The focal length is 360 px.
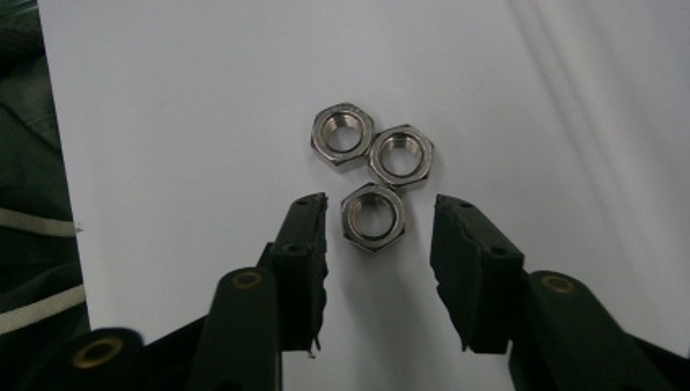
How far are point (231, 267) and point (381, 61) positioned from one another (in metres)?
0.098

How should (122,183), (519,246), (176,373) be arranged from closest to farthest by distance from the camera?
(176,373), (519,246), (122,183)

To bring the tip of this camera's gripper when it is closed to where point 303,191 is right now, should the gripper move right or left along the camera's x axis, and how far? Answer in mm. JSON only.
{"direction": "left", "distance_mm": 24}

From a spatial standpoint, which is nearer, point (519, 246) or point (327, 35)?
point (519, 246)

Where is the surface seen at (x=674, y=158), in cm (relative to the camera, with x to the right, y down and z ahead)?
(11.3, -1.2, 12.1)

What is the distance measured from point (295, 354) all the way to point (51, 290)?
7.16 inches

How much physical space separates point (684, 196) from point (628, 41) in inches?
2.34

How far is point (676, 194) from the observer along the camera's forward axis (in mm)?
119

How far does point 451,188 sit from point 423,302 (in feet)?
0.135

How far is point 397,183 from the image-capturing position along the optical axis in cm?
11.8

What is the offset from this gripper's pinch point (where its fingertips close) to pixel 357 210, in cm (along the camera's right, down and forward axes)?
(-0.4, -0.1, 1.2)

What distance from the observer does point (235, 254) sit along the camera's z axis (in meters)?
0.130

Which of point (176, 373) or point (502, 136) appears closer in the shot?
point (176, 373)

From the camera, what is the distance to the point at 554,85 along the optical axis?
130 millimetres

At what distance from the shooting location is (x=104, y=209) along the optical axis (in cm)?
13.9

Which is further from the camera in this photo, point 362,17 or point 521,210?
point 362,17

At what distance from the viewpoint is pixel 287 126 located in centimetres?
13.8

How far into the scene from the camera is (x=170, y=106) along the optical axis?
5.71 inches

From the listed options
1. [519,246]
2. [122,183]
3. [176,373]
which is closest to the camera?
[176,373]

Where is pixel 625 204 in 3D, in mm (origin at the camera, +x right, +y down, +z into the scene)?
(96, 3, 120)

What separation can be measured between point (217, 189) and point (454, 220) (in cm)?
9.2

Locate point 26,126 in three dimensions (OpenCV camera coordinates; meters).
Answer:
(-0.219, -0.047, 0.242)

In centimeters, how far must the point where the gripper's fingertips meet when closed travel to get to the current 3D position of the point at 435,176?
3.2

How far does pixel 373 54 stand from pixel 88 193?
0.416ft

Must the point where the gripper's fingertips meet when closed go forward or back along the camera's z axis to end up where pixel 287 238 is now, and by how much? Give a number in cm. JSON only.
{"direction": "back", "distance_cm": 3.4}

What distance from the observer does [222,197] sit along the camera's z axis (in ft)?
0.443

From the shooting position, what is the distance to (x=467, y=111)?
132mm
